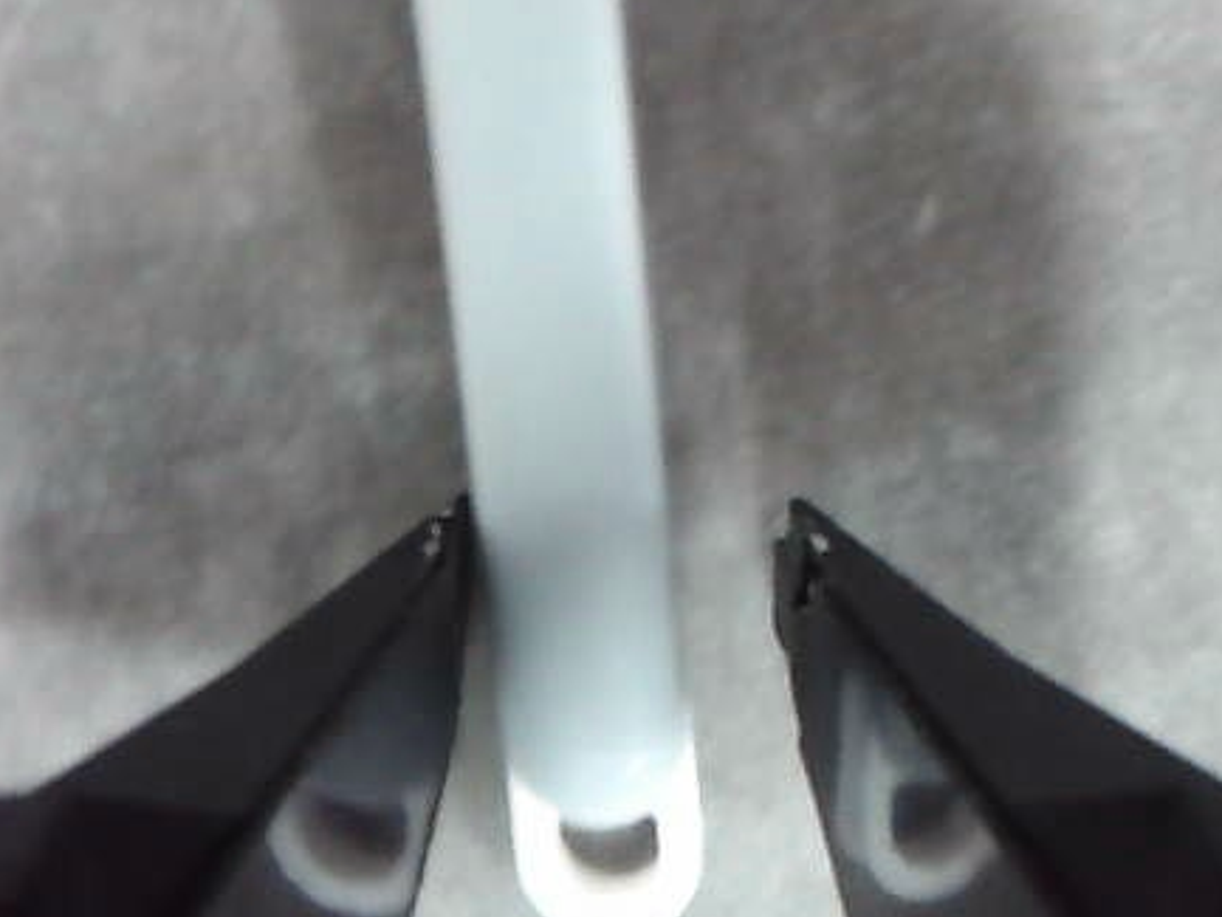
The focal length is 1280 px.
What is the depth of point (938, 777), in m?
0.086
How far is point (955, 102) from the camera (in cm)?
13.8
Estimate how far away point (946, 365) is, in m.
0.138
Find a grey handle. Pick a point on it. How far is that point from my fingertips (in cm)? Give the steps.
Where the fingertips would meet: at (624, 545), depth ≈ 13.3 cm
Grey handle: at (534, 173), depth ≈ 11.6 cm
Ahead = object depth - fingertip depth = 11.6 - 13.3 = -1.7 cm
Right of the fingertips ≈ -0.8 cm
Down from the fingertips ≈ -3.7 cm
Straight-line distance = √(ahead² + right² + down²) = √((-1.7)² + (-0.8)² + (-3.7)²) = 4.1 cm
